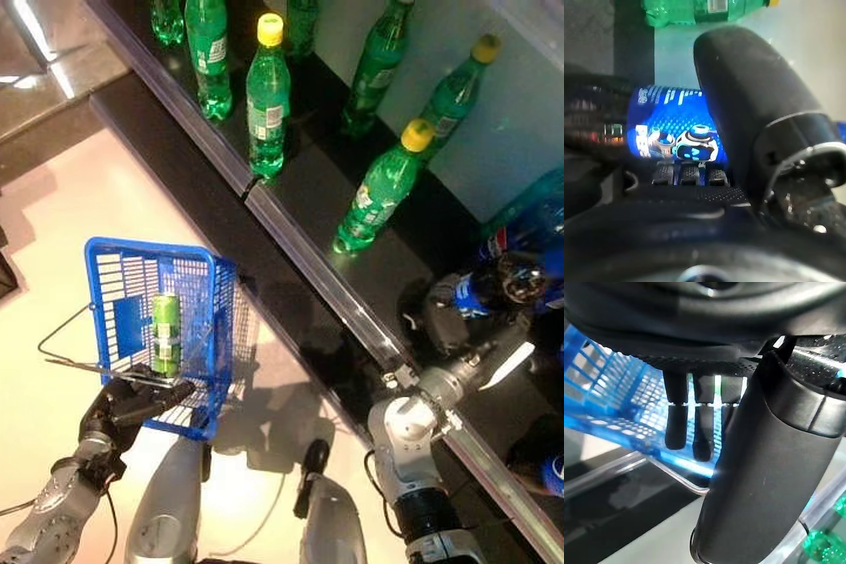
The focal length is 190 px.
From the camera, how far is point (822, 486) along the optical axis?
473mm

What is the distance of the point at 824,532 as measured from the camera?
1.336ft

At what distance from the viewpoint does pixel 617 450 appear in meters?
0.643

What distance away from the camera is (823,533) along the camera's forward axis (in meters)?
0.406

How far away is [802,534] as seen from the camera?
1.318 feet
